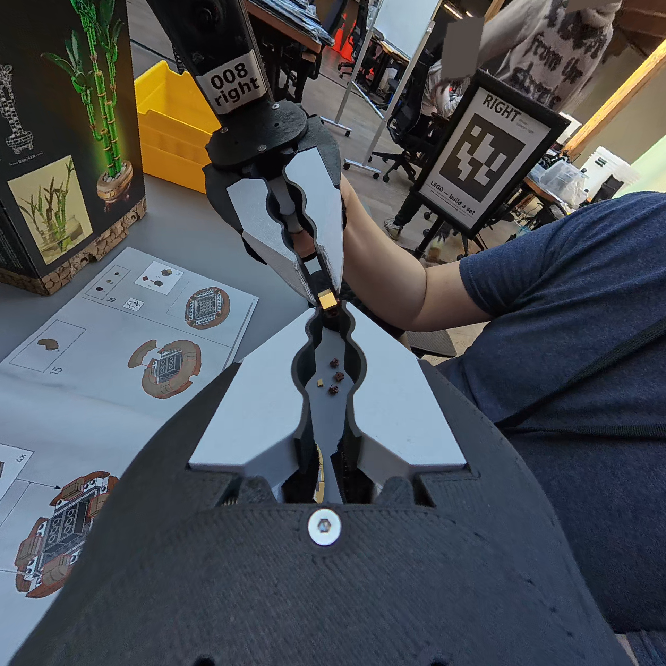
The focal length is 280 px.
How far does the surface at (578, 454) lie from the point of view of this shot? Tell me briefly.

About 26.1 cm.

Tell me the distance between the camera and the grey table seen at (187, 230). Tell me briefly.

42.4 cm.

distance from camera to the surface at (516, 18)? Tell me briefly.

I'd estimate 120.0 cm.

